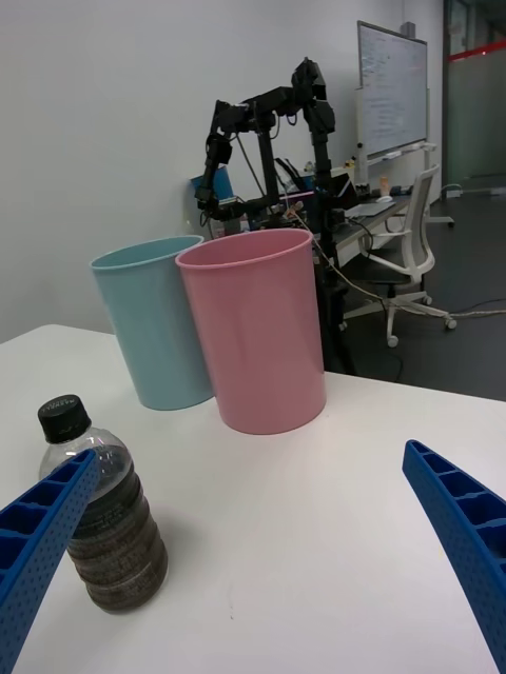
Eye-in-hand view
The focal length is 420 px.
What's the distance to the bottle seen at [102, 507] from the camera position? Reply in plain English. The bottle seen at [102, 507] sits 294mm from the camera.
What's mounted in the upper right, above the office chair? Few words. A whiteboard
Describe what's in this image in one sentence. Blue gripper fingers frame a white table holding a dark bottle with a black cap and two bins, one pink and one light teal, with a robot arm, desk, office chair and whiteboard in the background.
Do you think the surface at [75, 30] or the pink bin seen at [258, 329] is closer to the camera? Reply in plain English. When the surface at [75, 30] and the pink bin seen at [258, 329] are compared by distance to the camera, the closer is the pink bin seen at [258, 329].
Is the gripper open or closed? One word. Open
